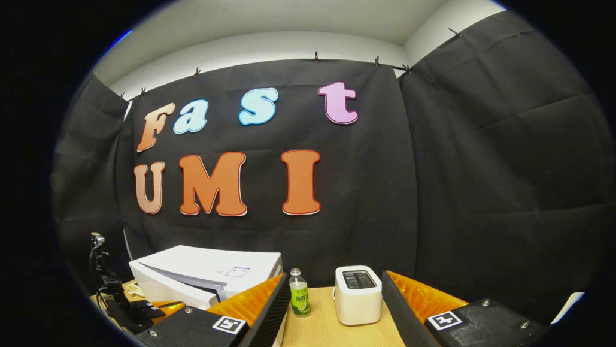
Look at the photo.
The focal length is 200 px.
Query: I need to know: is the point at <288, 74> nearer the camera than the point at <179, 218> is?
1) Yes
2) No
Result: 2) No
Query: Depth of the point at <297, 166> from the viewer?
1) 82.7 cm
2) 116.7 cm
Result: 1) 82.7 cm
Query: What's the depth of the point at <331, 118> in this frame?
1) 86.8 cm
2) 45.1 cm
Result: 1) 86.8 cm
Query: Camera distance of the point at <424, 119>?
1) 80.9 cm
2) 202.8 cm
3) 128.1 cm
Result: 1) 80.9 cm
